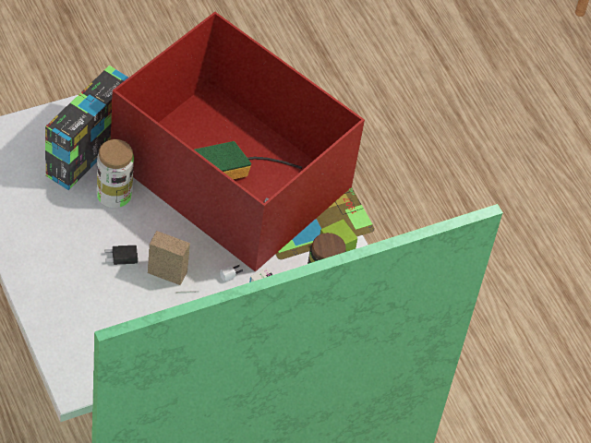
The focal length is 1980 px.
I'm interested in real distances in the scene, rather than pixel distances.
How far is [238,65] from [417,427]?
2.732 feet

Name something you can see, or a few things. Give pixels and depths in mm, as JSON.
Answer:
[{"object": "plug", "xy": [229, 272], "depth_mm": 3904}, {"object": "box", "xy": [168, 257], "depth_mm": 3844}]

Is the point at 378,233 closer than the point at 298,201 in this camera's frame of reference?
No

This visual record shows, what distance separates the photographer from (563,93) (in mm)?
5274

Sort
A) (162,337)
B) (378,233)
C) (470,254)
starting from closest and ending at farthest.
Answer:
1. (162,337)
2. (470,254)
3. (378,233)

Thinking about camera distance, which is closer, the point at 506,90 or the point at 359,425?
the point at 359,425

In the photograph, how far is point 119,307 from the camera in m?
3.857

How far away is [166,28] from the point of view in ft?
17.318

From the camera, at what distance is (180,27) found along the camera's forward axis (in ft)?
17.340

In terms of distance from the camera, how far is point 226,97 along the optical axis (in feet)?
13.759

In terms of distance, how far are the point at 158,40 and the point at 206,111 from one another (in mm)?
1127

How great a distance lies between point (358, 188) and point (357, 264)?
5.628ft

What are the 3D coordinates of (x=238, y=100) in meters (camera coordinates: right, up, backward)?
(-0.119, 0.256, -4.174)

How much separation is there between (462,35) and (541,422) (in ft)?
3.969

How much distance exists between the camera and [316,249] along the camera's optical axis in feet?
12.469

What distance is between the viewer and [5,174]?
402.2 centimetres

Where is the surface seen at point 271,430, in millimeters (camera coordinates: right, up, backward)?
(-43, -386, -3659)

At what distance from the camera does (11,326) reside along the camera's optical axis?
4.677 meters
